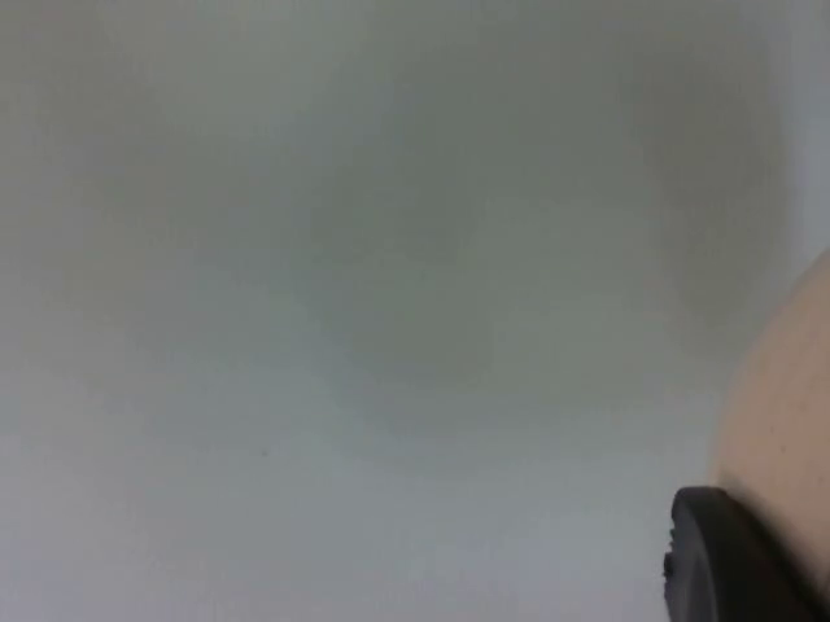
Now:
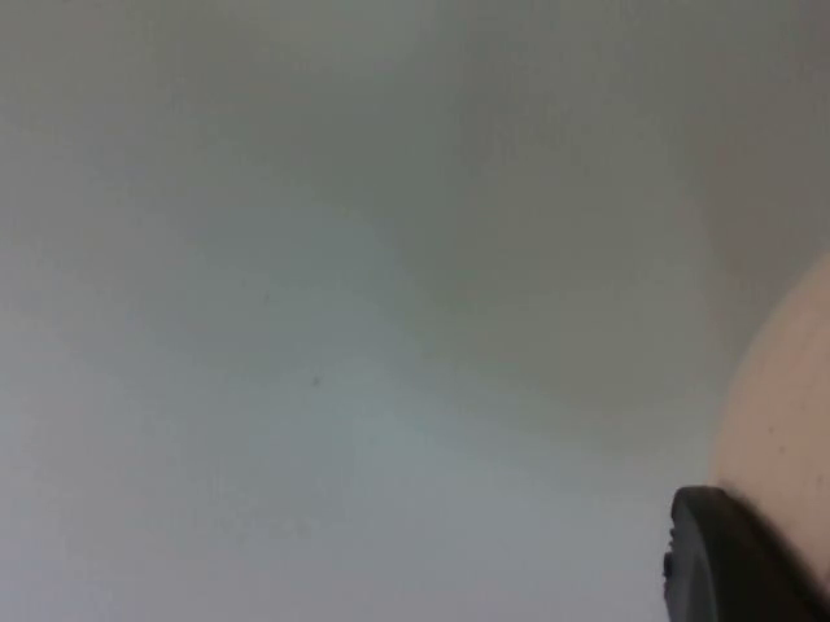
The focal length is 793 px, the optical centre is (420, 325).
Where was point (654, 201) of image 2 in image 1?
[554, 236]
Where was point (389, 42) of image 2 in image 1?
[286, 143]
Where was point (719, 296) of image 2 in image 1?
[634, 309]
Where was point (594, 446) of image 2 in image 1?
[550, 467]
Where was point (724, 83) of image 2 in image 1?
[595, 121]
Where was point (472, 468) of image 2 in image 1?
[440, 509]
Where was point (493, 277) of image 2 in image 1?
[423, 331]
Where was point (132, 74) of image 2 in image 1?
[62, 215]
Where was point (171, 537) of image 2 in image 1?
out of view
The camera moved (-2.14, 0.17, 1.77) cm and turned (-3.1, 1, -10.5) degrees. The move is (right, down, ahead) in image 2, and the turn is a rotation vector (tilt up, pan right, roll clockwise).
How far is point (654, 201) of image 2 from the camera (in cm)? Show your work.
In image 1: (554, 236)
Lens distortion: small
With the camera's turn undone = (554, 236) rotated by (3.1, -1, 10.5) degrees = (559, 218)
Disparity in x = 559 - 654 = -95 px
Pixels from centre = 559 - 420 = 139 px
Depth = (focal length * move right - pixels from centre * move ahead) / disparity = (793 * (-2.14) - 139 * 1.77) / (-95) = (-1697.02 - 246.03) / (-95) = -1943.05 / (-95) = 20.5 cm
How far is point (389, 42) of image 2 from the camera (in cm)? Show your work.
In image 1: (286, 143)
Lens distortion: small
With the camera's turn undone = (286, 143) rotated by (3.1, -1, 10.5) degrees = (310, 74)
Disparity in x = 310 - 389 = -79 px
Pixels from centre = 310 - 420 = -110 px
Depth = (focal length * move right - pixels from centre * move ahead) / disparity = (793 * (-2.14) - (-110) * 1.77) / (-79) = (-1697.02 - (-194.7)) / (-79) = -1502.32 / (-79) = 19.0 cm
